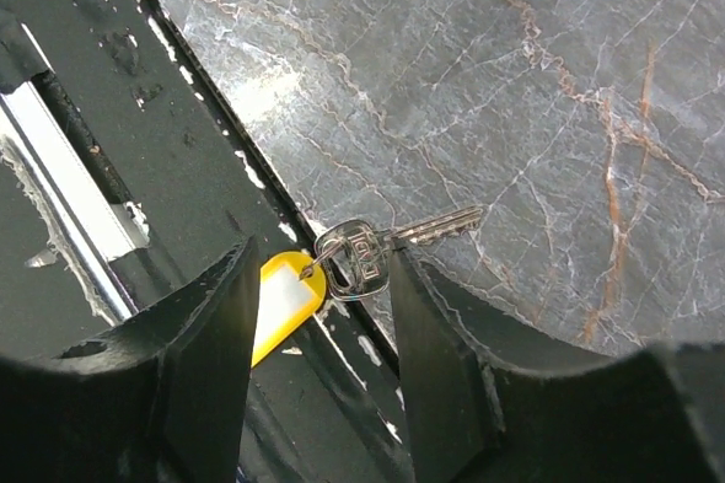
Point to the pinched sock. This photo doesn't show any pinched sock.
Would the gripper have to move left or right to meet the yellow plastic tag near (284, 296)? Left.
